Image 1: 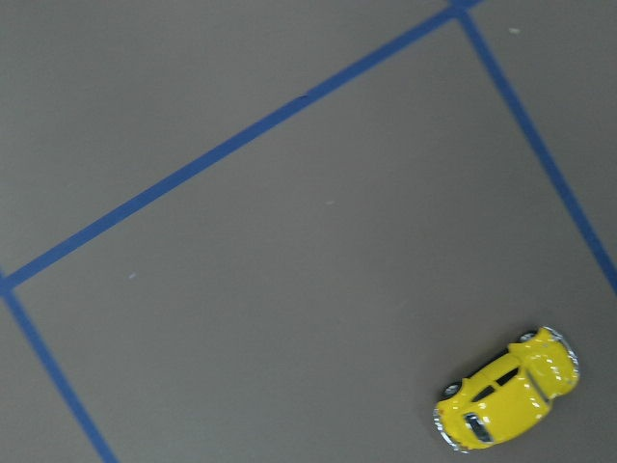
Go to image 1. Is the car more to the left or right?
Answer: right
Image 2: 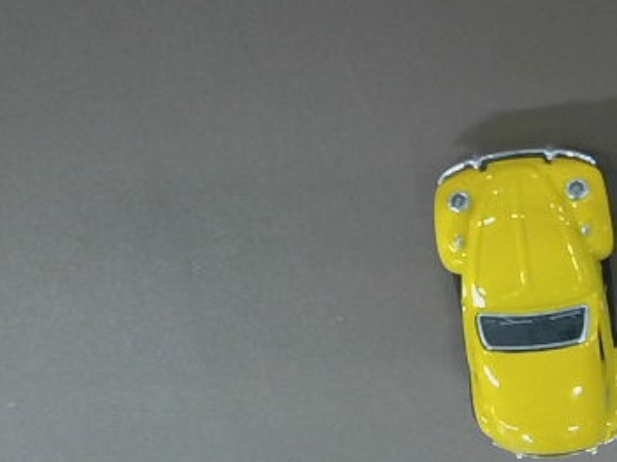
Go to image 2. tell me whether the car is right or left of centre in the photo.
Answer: right
